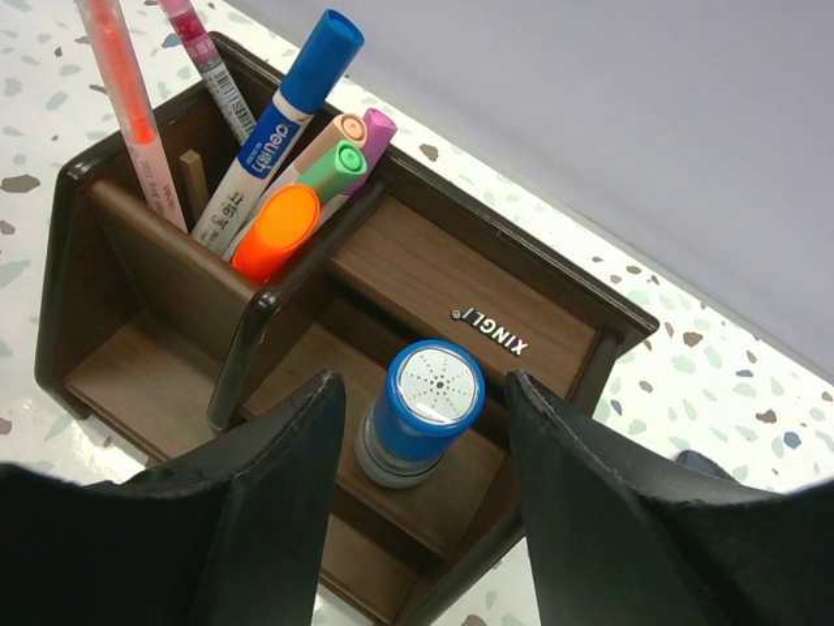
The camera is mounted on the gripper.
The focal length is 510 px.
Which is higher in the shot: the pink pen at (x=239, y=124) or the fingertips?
The pink pen at (x=239, y=124) is higher in the shot.
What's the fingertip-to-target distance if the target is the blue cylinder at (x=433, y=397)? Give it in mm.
Around 14 mm to the blue cylinder at (x=433, y=397).
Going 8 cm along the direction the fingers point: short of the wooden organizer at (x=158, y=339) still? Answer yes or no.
no
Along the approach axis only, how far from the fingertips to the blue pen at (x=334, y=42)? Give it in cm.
Around 9.0 cm to go.
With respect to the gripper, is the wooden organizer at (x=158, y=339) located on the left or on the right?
The answer is left.
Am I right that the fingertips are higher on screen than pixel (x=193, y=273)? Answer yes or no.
No.
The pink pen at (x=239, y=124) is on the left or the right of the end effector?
I'd say left.
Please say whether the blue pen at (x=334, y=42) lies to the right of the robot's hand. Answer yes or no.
no
